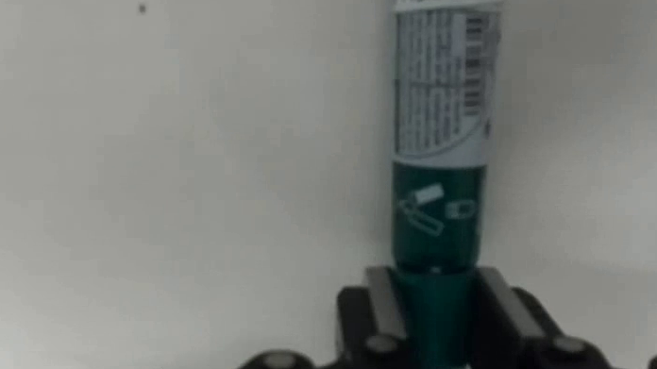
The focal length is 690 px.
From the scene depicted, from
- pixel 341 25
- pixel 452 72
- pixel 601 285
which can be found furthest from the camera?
pixel 601 285

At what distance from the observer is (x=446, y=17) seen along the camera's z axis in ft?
0.470

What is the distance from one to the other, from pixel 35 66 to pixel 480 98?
0.109 meters

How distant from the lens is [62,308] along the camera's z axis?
0.654 ft

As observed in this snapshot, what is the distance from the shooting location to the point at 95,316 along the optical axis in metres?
0.201

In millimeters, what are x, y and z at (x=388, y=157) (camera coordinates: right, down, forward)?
(16, -7, 185)

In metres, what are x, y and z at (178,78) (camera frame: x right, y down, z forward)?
(-0.038, -0.027, 0.176)

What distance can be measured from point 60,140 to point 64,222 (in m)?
0.024

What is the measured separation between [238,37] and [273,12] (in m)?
0.010

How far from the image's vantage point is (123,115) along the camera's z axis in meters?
0.179

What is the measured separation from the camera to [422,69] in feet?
0.486

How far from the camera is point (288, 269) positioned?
196 mm

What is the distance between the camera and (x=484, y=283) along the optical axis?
15.9cm

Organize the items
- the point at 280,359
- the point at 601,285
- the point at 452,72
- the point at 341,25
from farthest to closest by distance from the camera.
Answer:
the point at 601,285, the point at 341,25, the point at 452,72, the point at 280,359

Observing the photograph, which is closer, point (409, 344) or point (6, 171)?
point (409, 344)

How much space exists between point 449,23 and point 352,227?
2.68 inches

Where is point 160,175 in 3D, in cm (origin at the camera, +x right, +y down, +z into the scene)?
(-4.5, -0.2, 18.5)

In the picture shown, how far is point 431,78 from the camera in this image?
0.484 ft

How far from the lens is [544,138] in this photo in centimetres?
18.3

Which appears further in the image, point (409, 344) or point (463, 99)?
point (463, 99)

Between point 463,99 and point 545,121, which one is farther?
point 545,121

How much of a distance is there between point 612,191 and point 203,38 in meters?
0.114

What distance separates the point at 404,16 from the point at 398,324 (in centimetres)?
6.4
